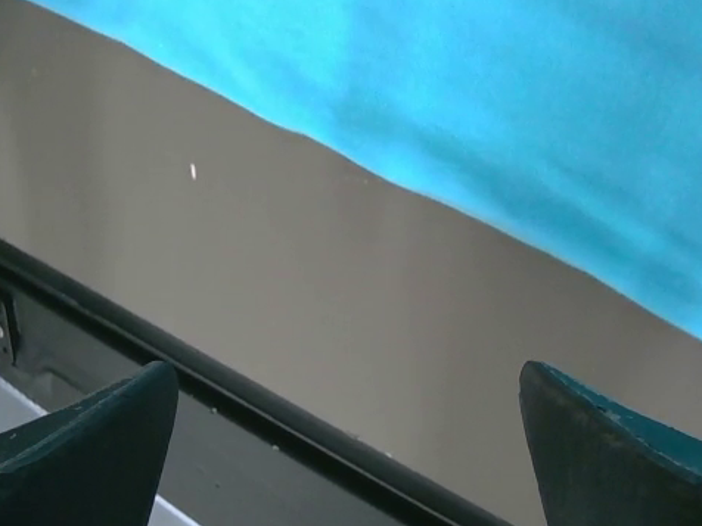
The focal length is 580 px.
> does the point at (254, 96) sit further than 20 cm away from the lens
Return a boolean.
True
> distance from camera to the point at (266, 293)?
32.2 cm.
> Measure how far the point at (546, 62) and the point at (339, 198) are from each other.
10.9 cm.
> Compute the norm of the vector from the point at (266, 293) to the point at (254, 96).
10.5 cm.
> how far the point at (219, 158) from the point at (320, 16)
9.7 cm.
